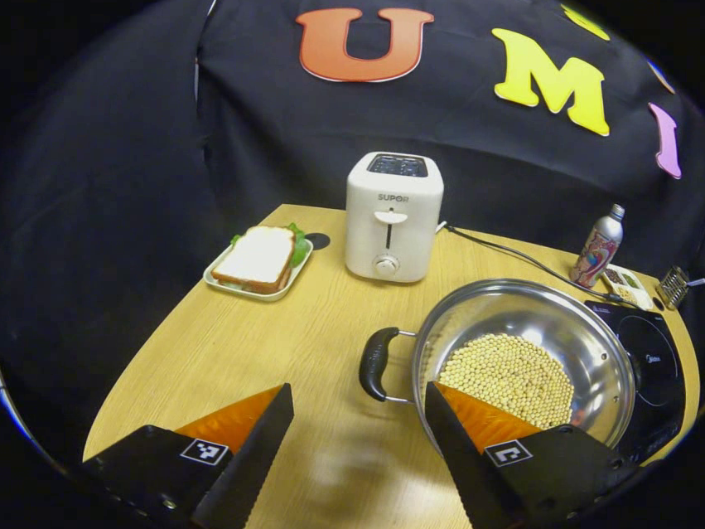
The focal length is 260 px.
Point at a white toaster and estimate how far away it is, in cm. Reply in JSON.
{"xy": [392, 180], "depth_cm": 29.8}
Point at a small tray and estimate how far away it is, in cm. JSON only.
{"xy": [208, 279], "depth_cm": 32.0}
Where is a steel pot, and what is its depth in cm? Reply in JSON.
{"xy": [503, 306], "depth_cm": 29.1}
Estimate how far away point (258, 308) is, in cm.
31.8
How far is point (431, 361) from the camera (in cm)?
25.5
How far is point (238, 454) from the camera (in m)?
0.069
